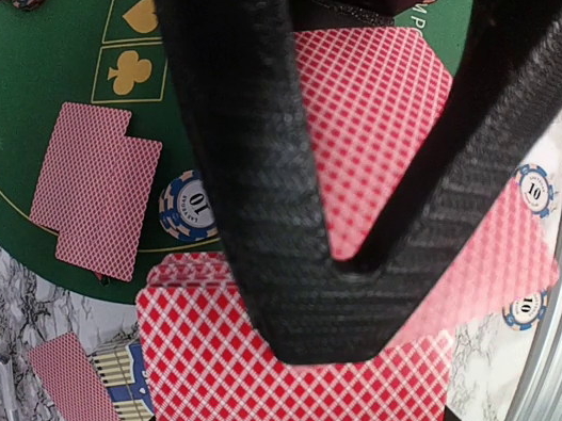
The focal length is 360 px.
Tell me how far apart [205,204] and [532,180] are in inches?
8.63

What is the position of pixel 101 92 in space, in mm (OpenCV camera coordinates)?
(-125, -83, 221)

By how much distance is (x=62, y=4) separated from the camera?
0.726 ft

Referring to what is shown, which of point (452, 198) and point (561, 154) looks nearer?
point (452, 198)

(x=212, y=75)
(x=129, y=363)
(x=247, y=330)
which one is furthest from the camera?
(x=129, y=363)

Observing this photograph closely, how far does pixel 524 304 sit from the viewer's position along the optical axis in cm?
21.1

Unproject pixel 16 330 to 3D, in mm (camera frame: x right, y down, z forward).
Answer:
(-219, 95, 230)

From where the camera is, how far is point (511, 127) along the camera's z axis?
3.3 centimetres

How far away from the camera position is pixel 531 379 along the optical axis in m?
0.214

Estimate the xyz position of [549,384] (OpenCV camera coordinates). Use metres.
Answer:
(0.220, 0.141, 0.213)

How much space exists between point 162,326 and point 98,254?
17.1cm

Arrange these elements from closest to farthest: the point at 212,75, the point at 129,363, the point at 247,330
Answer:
the point at 212,75 → the point at 247,330 → the point at 129,363

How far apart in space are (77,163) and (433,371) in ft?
0.772

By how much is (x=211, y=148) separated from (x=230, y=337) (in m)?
0.043

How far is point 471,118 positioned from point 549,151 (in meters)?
0.251

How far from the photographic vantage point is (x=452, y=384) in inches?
8.55

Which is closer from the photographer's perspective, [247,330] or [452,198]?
[452,198]

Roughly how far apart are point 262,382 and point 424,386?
33mm

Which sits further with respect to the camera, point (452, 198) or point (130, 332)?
point (130, 332)

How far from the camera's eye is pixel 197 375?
0.064m

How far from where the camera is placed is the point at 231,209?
0.034m

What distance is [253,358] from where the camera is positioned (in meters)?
0.063

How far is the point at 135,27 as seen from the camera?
0.219 metres
